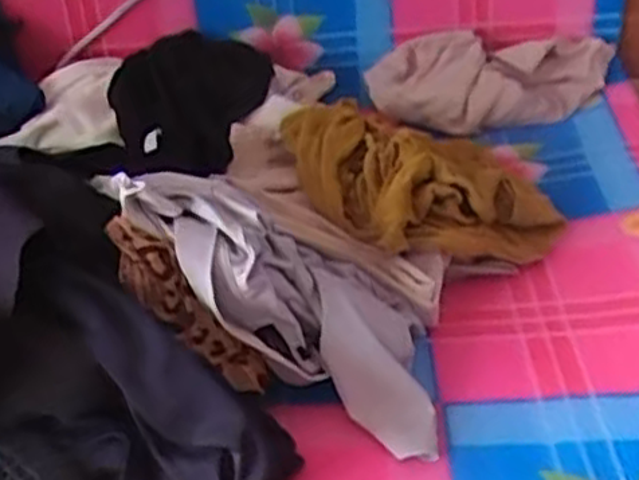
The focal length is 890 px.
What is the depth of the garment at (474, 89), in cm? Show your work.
Opposite edges: (363, 75), (603, 86)
Physical size ≈ 28.6 cm
Size in pixels = √((603 - 363)² + (86 - 75)²) = 240 px
Depth = focal length × physical size / size in pixels = 890 × 28.6 / 240 = 106.1 cm
